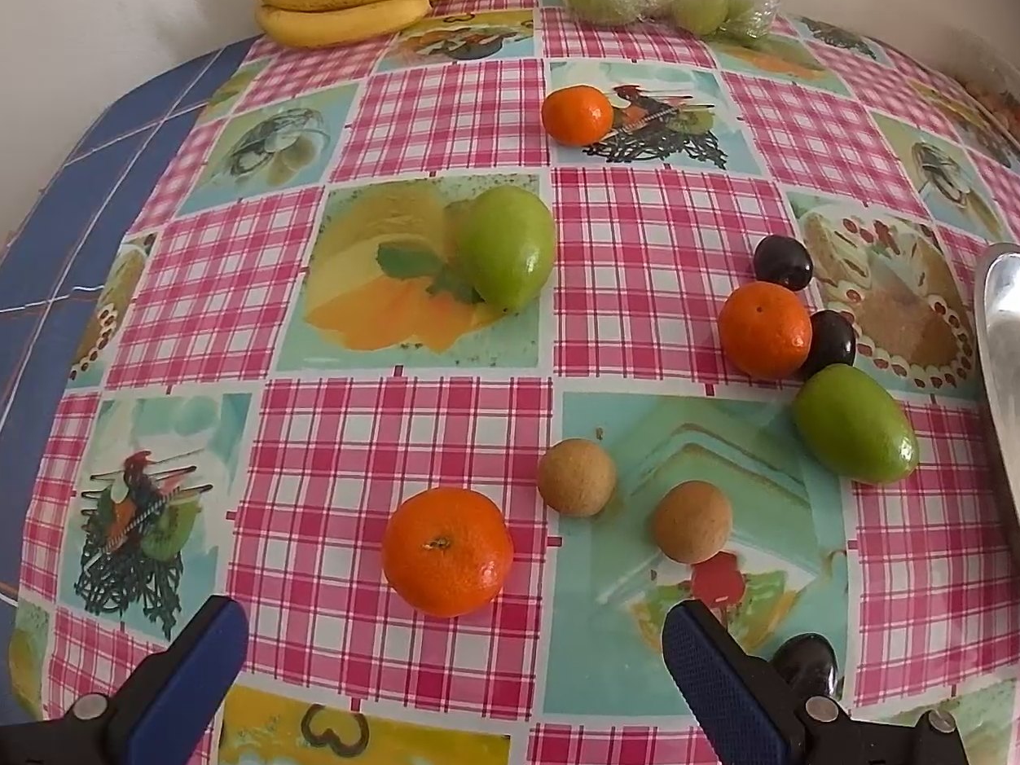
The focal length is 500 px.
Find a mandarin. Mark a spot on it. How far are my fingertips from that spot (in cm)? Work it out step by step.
Where the fingertips would meet: pixel (450, 583), depth ~ 13.1 cm
Mandarin: pixel (447, 552), depth ~ 13.8 cm
Forward = object depth - fingertip depth = 13.8 - 13.1 = 0.7 cm
Right of the fingertips ~ -0.1 cm
Down from the fingertips ~ -0.7 cm
Straight-line distance = sqrt(forward**2 + right**2 + down**2) = sqrt(0.7**2 + (-0.1)**2 + (-0.7)**2) = 1.0 cm
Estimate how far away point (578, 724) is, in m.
0.142
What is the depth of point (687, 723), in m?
0.134
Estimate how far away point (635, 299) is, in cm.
18.9
